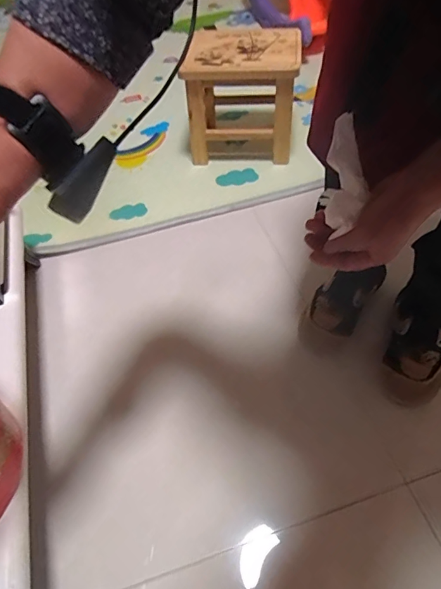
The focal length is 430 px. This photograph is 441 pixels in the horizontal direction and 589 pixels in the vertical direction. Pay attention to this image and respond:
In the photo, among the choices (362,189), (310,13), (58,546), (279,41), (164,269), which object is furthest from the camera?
(310,13)

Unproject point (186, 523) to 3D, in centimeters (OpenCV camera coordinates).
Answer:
(-4.7, 31.6, 59.2)

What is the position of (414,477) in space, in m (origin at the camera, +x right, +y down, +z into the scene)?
(0.274, 0.258, 0.603)

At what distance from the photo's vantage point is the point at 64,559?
1.840ft

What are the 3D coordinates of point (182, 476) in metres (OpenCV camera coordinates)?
(-0.055, 0.267, 0.630)

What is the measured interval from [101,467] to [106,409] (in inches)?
3.54

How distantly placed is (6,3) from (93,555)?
254.7 cm

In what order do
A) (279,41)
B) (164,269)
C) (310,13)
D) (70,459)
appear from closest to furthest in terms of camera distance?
(70,459), (164,269), (279,41), (310,13)

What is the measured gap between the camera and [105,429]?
2.203 ft

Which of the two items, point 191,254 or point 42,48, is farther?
point 191,254

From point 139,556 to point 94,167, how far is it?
0.501 meters

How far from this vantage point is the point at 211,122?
115.6cm

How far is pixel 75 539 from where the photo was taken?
57.6 cm

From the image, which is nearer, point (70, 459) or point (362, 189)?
point (362, 189)

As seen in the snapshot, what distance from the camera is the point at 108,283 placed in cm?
85.3

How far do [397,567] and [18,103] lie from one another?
65.6 centimetres

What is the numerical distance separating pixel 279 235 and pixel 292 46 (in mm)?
414

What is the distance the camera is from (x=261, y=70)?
899 mm

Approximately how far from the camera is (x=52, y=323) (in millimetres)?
798

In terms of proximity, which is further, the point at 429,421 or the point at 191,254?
the point at 191,254

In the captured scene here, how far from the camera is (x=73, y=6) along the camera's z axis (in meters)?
0.286

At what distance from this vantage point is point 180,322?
791 mm

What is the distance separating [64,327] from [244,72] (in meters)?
0.636
